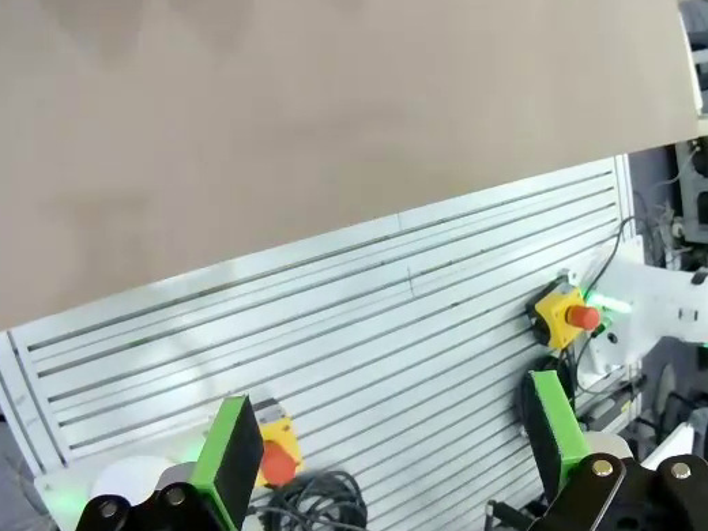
Prompt: Give me the difference in range between the spot at <373, 271> and the spot at <435, 112>, the first being farther. [inches] Round it. Return JSON.
Response: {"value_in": 6}

Prompt: What's the z-distance of the spot at <208, 497> from the camera, in inches? Round it. Return JSON.
Response: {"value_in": 4}

Prompt: Is the spot at <283, 298> or is the spot at <332, 213> the farther one from the camera? Return JSON.
Response: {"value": "spot at <283, 298>"}

Prompt: Is the spot at <406, 230> located more distant from the camera compared to the spot at <533, 78>? Return JSON.
Response: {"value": true}

Prompt: Measure the straight-line distance from the spot at <283, 298> to the spot at <533, 78>. [inches] Round it. Return JSON.
Response: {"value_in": 15}

Prompt: How far off is the spot at <435, 112> from the spot at <208, 497>, in inches? Round it. Return JSON.
Response: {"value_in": 17}

Prompt: The spot at <332, 213> and the spot at <406, 230>: distance, in inches? Round it. Return JSON.
Response: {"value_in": 8}

